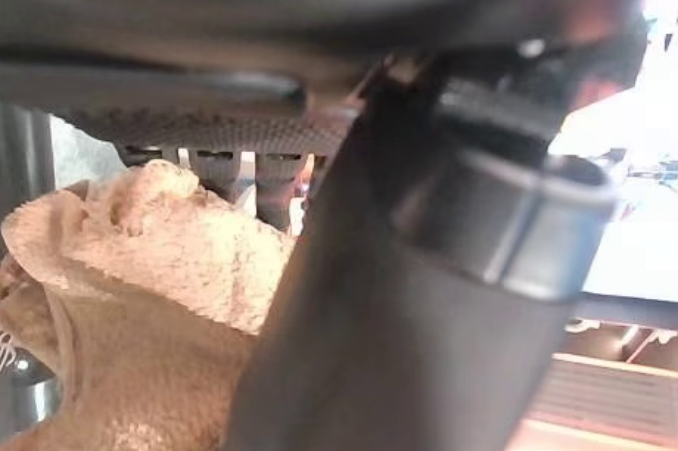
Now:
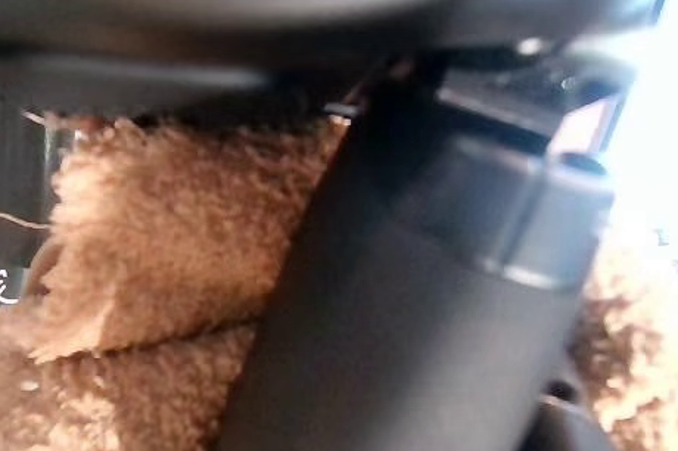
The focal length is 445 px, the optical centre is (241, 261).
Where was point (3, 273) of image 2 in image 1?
hidden
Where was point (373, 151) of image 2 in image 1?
on the gripper
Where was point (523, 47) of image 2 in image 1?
on the gripper
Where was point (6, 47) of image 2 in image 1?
on the gripper
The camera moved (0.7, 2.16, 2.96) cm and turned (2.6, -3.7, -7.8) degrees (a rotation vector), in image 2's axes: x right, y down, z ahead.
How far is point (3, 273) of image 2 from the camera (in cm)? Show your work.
In image 1: hidden, so can't triangulate
Estimated depth: about 24.0 cm
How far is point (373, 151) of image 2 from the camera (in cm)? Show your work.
In image 1: it moves with the camera, so can't triangulate
Estimated depth: about 5.7 cm
